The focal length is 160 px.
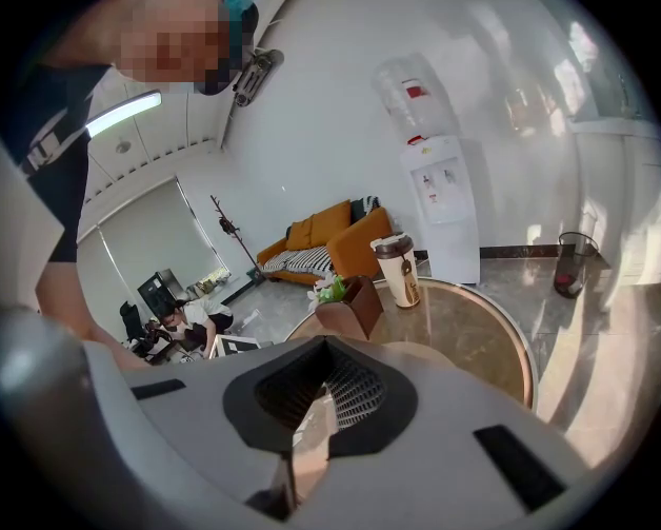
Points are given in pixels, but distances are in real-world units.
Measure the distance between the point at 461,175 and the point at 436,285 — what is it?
1.873 feet

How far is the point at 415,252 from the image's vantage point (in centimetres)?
129.2

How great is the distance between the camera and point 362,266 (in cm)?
106.9

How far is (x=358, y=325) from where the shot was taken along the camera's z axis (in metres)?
0.345

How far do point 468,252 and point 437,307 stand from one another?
0.626m

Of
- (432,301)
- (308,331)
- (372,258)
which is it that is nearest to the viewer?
(432,301)

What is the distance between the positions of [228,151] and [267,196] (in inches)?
55.51

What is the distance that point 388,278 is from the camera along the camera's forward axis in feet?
1.175

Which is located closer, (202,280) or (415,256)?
(415,256)

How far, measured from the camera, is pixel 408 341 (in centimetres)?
32.6

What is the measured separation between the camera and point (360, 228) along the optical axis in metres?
1.058

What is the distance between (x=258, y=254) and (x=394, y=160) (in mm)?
2042

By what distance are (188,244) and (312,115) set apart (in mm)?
2816

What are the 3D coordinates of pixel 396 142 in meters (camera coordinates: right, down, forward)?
(0.458, -0.838, 0.884)

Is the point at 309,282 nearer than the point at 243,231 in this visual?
Yes

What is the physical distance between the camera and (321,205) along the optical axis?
168.8cm

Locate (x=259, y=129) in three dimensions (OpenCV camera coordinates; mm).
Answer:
(-912, -1751, 1552)

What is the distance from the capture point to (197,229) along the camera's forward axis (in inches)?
92.00

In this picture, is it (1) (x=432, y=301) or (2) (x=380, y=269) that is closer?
(1) (x=432, y=301)

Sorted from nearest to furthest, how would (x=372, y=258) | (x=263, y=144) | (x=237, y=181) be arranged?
(x=372, y=258)
(x=263, y=144)
(x=237, y=181)

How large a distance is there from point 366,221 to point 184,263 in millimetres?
3057

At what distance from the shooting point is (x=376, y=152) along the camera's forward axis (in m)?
1.016

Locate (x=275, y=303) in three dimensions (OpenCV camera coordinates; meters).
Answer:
(-0.676, 0.480, 1.858)
